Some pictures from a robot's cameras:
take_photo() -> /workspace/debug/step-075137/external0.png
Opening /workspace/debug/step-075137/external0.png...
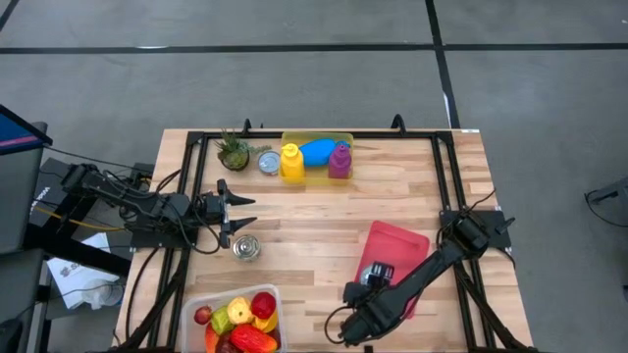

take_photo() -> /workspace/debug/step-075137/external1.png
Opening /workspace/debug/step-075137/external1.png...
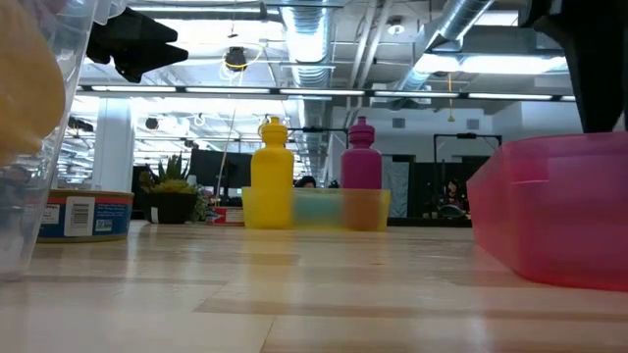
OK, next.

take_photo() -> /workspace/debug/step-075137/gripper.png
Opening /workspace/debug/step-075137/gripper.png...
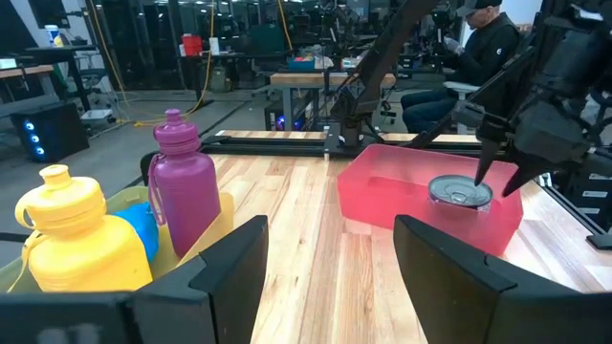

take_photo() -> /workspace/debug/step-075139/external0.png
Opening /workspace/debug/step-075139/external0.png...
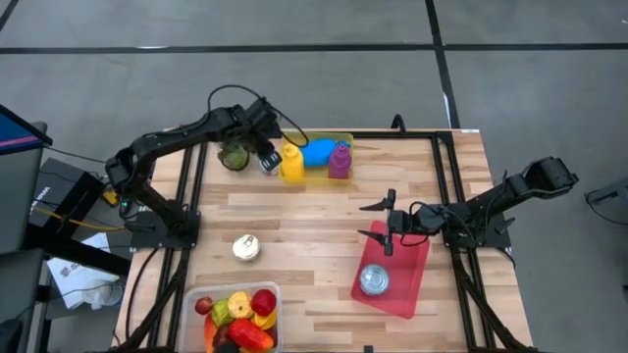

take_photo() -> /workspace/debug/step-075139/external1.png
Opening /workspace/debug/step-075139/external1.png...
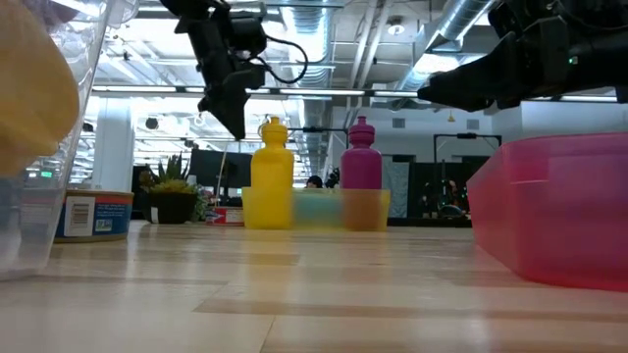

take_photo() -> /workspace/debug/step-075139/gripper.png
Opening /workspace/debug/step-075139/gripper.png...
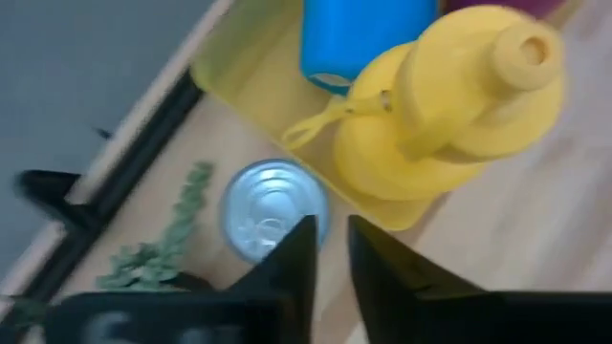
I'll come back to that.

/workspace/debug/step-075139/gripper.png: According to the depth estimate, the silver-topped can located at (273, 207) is 239 mm from the camera.
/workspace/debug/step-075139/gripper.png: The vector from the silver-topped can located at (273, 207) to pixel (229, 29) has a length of 144 mm.
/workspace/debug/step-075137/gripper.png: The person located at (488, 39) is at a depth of 1783 mm.
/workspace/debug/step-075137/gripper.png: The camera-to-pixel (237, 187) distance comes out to 615 mm.
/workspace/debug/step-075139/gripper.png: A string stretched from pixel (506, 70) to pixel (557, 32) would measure 282 mm.
